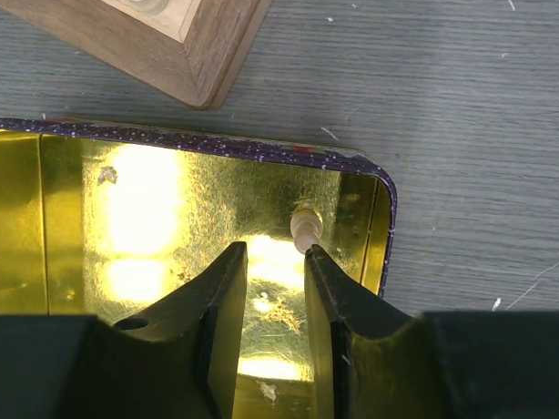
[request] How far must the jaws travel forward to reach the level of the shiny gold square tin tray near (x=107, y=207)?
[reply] 4.9cm
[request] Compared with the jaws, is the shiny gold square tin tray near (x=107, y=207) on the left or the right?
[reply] Left
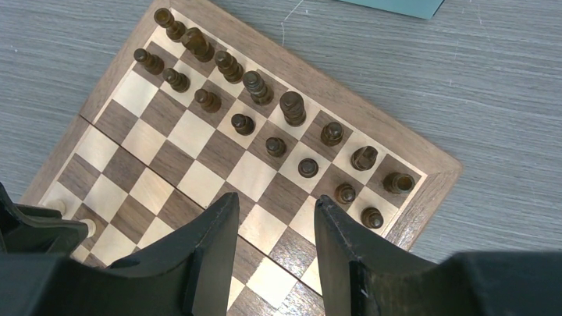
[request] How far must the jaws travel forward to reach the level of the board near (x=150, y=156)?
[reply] 10.2cm
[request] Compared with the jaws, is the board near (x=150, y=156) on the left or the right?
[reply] Left
